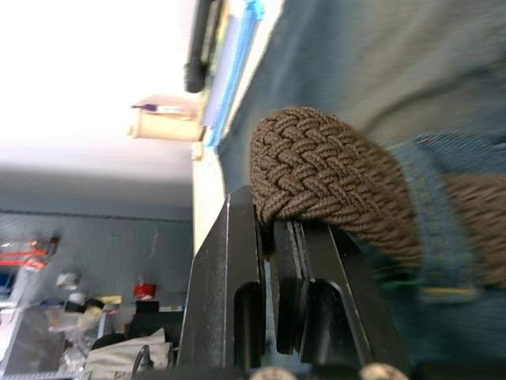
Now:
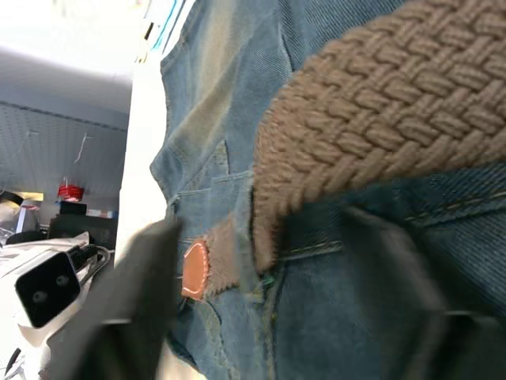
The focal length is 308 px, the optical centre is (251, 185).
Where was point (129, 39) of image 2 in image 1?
[187, 145]
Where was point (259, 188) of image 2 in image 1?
moved
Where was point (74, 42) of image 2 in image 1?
[144, 157]
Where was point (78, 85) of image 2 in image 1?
[148, 191]
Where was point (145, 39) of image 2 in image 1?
[200, 141]
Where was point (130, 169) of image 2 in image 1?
hidden
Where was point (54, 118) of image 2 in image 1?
[131, 221]
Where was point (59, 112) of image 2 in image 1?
[135, 216]
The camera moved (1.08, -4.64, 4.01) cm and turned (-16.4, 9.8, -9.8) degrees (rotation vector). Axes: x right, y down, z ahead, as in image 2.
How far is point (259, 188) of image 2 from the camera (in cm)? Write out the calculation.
Match in image 1: it moved, so can't triangulate
Depth by eye ~ 10.2 cm
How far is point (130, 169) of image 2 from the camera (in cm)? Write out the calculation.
Match in image 1: hidden, so can't triangulate
Depth by eye ~ 67.6 cm
